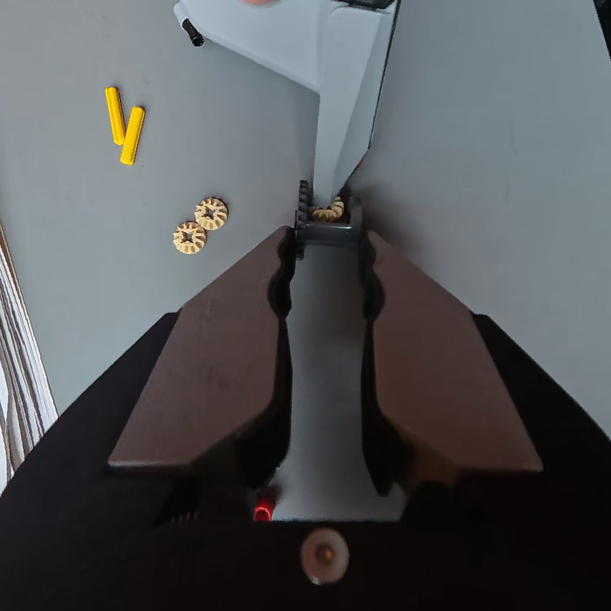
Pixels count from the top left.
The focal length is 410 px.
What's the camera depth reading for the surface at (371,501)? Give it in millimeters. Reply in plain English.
The camera is 161 mm from the surface at (371,501).
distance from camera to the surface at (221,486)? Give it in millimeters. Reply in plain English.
The depth is 65 mm.
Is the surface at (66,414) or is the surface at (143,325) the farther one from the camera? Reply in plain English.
That's the surface at (143,325).
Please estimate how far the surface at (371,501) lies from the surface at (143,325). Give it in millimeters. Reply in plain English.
Looks like 111 mm.
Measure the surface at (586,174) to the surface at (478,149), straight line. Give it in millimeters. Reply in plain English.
My estimate is 44 mm.
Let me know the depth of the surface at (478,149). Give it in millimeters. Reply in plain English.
Estimated at 155 mm.
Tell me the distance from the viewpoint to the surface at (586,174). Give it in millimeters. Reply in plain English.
Depth: 151 mm.
